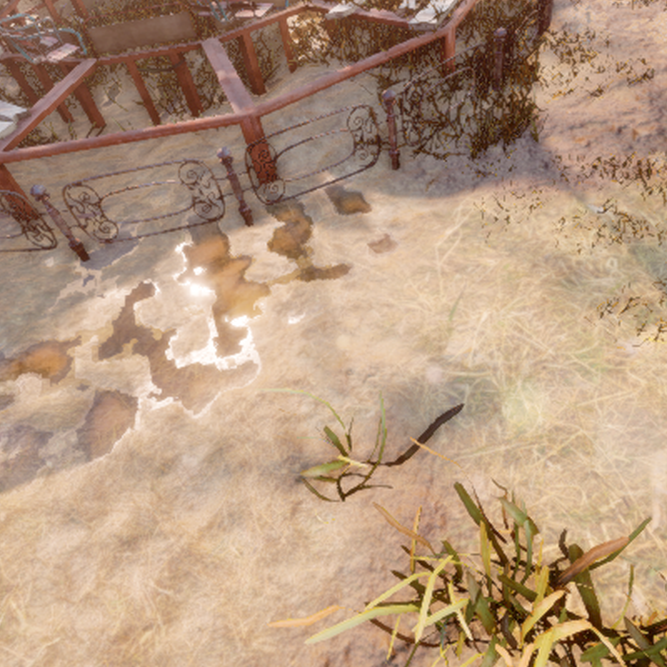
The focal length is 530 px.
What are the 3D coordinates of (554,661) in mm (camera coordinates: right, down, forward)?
(1226, 1814, 2774)

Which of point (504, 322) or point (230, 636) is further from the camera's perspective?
point (504, 322)

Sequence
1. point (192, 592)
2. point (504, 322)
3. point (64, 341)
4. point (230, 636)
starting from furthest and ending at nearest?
point (64, 341) → point (504, 322) → point (192, 592) → point (230, 636)

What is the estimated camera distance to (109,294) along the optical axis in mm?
6200

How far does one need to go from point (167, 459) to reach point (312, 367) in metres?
1.42

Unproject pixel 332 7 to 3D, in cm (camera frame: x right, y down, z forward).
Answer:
(3, -501, 849)

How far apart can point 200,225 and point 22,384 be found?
2643 mm

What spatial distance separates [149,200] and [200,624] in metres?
5.50

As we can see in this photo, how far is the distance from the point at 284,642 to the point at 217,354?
9.04 ft

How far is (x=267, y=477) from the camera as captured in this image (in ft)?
13.8

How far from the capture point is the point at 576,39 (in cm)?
790

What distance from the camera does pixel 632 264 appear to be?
15.7 ft

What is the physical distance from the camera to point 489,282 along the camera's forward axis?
505 cm

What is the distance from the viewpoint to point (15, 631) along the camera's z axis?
12.4 ft

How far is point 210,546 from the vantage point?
3925mm

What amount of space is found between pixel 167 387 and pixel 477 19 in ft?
26.6

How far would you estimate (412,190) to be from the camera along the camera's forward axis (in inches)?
256

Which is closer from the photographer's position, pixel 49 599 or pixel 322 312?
pixel 49 599

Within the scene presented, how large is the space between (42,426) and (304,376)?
2.41m

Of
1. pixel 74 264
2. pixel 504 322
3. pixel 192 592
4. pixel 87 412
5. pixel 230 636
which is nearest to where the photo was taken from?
pixel 230 636

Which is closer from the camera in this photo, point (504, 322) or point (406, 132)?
point (504, 322)

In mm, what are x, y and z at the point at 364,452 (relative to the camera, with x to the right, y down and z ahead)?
(255, 934, 4111)

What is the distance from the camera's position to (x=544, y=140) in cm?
631
